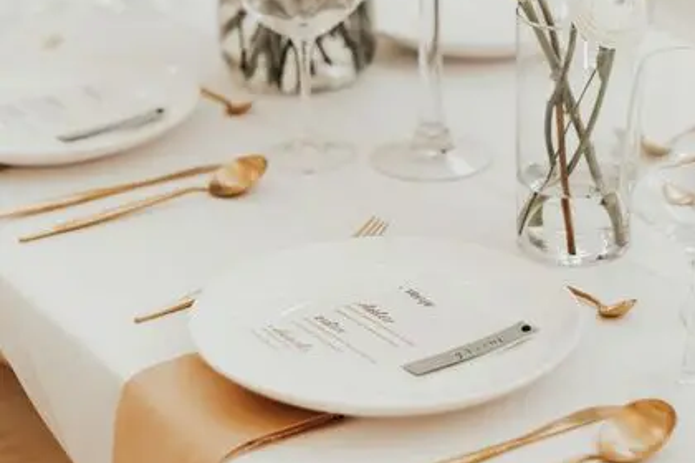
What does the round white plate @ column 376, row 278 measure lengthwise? It's about 25.7cm long.
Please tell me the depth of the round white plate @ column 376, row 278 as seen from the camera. 185.8cm.
